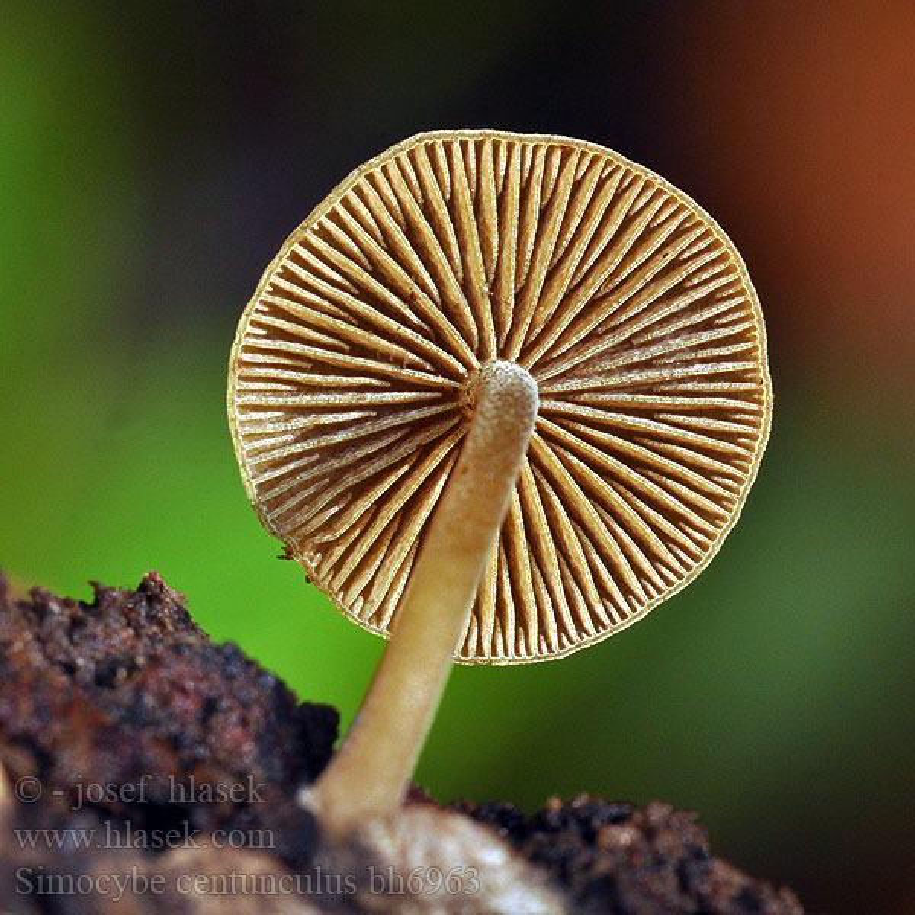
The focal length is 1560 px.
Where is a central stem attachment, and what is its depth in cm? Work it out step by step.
Position in the image: (432, 609)
Edges: (345, 833), (519, 366)
Size in pixels = sqrt((519 - 345)^2 + (833 - 366)^2) = 498 px
Actual size: about 1.5 cm
Distance = focal length * actual size / size in pixels = 1560 * 1.5 / 498 = 4.7 cm
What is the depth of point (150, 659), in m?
0.04
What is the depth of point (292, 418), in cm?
5.4
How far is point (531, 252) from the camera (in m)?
0.05
